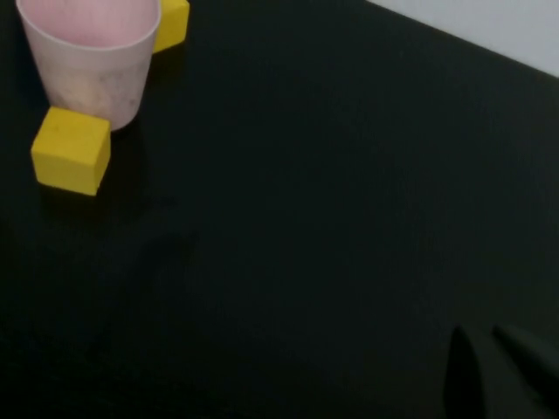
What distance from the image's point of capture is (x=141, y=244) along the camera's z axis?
35.2cm

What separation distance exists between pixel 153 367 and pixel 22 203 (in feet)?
0.453

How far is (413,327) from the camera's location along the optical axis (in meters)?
0.375

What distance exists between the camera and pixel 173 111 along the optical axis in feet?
1.388

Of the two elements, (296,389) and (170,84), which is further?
(170,84)

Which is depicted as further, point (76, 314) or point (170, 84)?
point (170, 84)

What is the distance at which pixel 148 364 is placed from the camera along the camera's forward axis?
31.2 centimetres

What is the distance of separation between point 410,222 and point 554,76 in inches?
12.34

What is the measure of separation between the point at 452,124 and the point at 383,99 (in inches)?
2.79

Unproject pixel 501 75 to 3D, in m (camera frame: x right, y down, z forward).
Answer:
(0.246, -0.151, 0.572)

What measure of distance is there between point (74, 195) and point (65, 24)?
0.416ft

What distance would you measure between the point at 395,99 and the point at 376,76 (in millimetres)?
31

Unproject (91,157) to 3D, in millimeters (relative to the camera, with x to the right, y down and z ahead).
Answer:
(-115, -37, 337)

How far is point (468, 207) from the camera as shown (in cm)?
45.6

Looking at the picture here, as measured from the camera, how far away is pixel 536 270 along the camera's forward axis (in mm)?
437

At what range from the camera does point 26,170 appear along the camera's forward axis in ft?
1.176

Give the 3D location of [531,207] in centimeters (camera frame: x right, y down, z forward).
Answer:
(23.2, -0.7, 47.7)

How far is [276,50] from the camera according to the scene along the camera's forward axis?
1.624ft

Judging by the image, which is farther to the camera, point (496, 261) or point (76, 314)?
point (496, 261)

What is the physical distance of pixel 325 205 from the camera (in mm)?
414

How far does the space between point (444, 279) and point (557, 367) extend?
323mm
